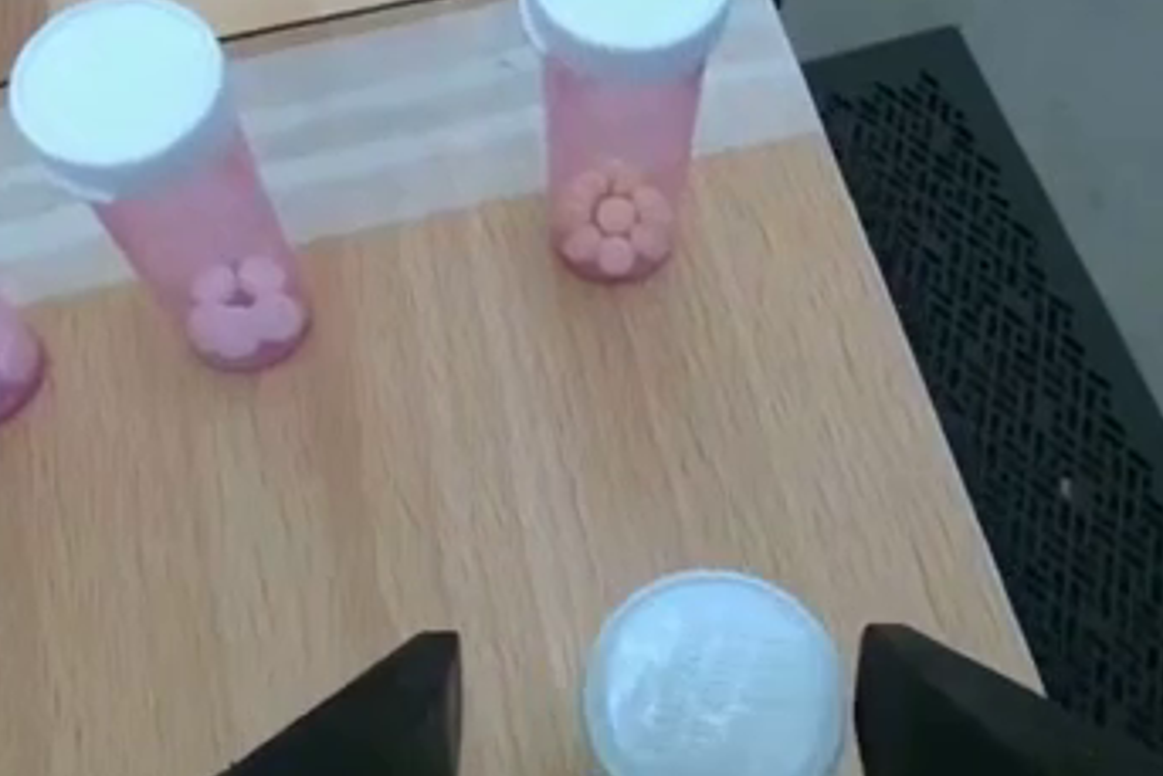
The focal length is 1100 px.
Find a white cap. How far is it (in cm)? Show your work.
Pixel: (717, 699)
Edge pixels: (584, 706), (842, 706)
Size in pixels = 842 - 584 = 258 px
Physical size: about 2.5 cm
Depth = focal length * physical size / size in pixels = 1100 * 2.5 / 258 = 10.7 cm
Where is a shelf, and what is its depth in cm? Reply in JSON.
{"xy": [140, 621], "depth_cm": 17.3}
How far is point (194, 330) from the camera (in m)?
0.179
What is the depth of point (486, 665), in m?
0.170
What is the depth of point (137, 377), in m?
0.187
